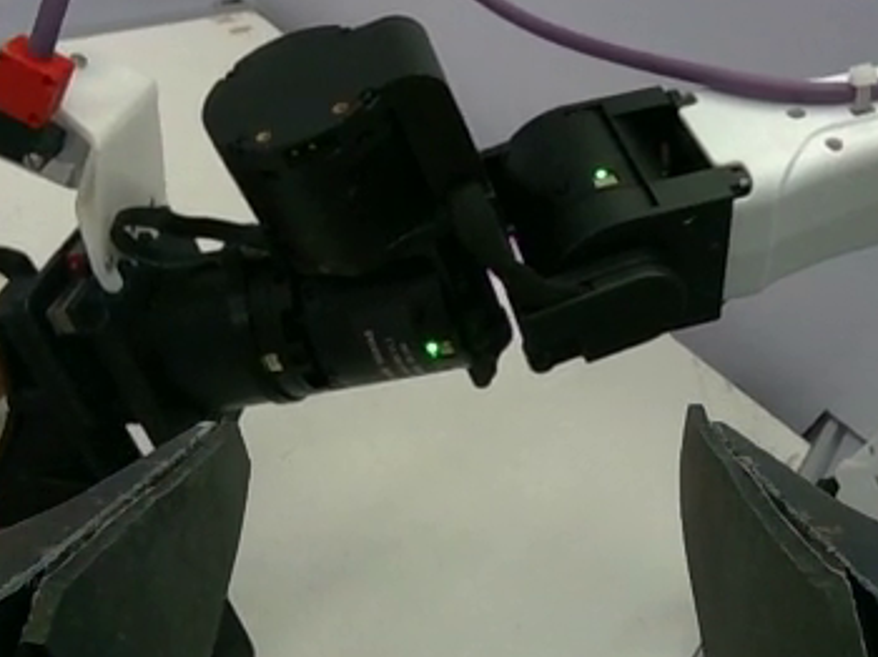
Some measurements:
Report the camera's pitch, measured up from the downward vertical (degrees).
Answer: roughly 52 degrees
